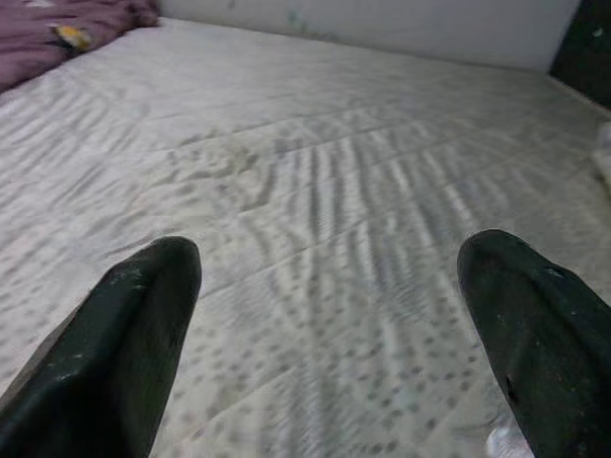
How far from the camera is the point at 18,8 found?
0.927 meters

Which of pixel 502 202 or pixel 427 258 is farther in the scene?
pixel 502 202

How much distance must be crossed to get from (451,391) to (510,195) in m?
0.390

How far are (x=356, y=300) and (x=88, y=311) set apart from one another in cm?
33.2

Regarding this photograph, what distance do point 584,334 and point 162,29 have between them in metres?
1.259

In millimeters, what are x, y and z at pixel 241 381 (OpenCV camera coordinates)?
(-47, 112, 300)

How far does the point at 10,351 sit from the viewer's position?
299 millimetres

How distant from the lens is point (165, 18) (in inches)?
47.87

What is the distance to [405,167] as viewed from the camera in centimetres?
62.9

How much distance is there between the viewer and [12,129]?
56.8 cm

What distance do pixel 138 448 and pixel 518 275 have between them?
74mm

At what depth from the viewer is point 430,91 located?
0.979 metres

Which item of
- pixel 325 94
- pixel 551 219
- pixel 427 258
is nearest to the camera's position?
pixel 427 258

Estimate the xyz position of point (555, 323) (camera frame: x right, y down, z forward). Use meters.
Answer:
(0.040, 0.015, 0.065)

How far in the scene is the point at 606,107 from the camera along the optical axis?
1043 millimetres

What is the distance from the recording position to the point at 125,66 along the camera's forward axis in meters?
0.835

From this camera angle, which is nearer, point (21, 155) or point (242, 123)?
point (21, 155)

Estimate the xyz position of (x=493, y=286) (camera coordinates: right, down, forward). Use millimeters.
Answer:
(39, 12, 85)

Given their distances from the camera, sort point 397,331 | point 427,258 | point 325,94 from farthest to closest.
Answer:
point 325,94, point 427,258, point 397,331

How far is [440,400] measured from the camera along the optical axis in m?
0.308

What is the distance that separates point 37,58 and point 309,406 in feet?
2.665

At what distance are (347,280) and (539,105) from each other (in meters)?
0.887
